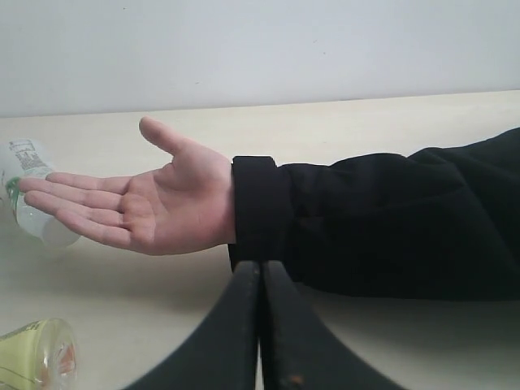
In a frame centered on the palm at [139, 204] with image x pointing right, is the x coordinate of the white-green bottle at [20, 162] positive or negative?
negative
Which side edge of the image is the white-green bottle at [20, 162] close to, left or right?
left
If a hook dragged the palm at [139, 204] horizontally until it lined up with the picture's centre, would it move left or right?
right
